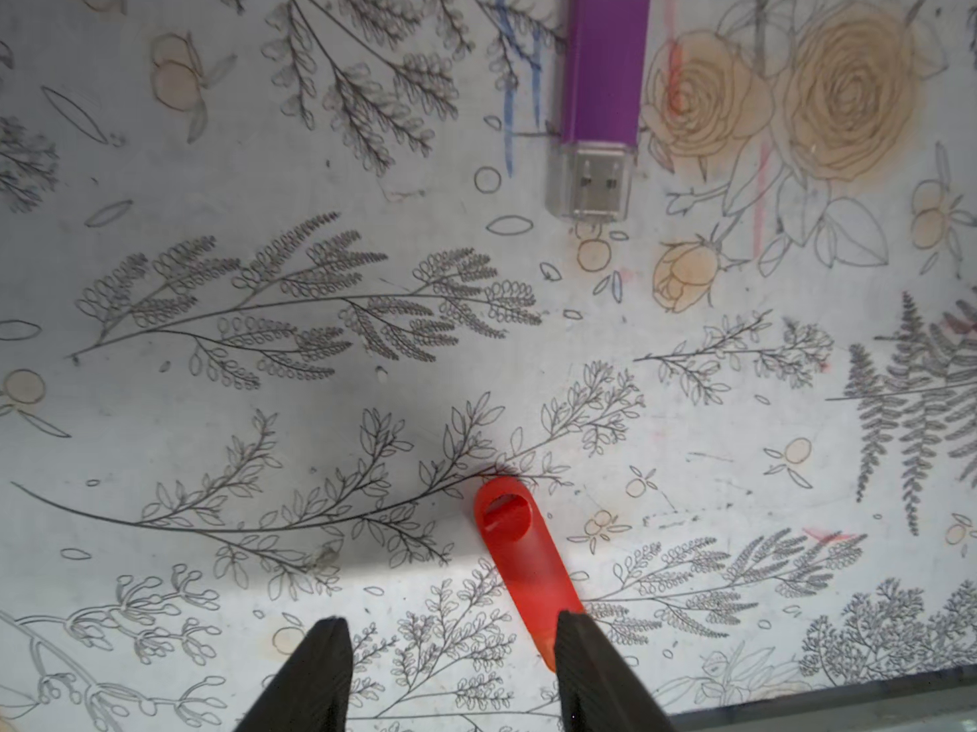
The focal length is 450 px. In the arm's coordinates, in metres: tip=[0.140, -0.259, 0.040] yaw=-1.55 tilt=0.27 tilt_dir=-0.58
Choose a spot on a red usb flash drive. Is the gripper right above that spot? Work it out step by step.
Red usb flash drive: at (507, 512)
Spot straight below the gripper: (428, 550)
Error right in the picture ≈ 0.019 m
Error up in the picture ≈ 0.013 m
Picture right, in the arm's axes = (cos(yaw), sin(yaw)) = (cos(-1.55), sin(-1.55)) = (0.021, -1.000)
Picture up, in the arm's axes = (-sin(yaw), cos(yaw)) = (1.000, 0.021)
Move = error right × picture right + error up × picture up = 0.019 × (0.021, -1.000) + 0.013 × (1.000, 0.021) = (0.013, -0.019) m
Target = tip + move = (0.140, -0.259) + (0.013, -0.019) = (0.153, -0.278) m
Length of the move = √(0.013² + (-0.019)²) = 0.023 m
Lined up (within 0.02 m)? 0.023 ≥ 0.02, so no
